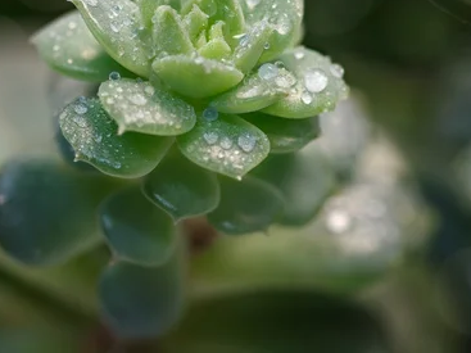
Distance of the fleshy leaf at (44, 209) from the lens?
A) 117.5 centimeters B) 25.0 centimeters C) 11.5 centimeters D) 54.2 centimeters
B)
How far is the pale green leaf at (108, 141) from me, looking through this camera?
A) 6.3 centimeters B) 9.6 centimeters C) 22.0 centimeters D) 14.5 centimeters
C)
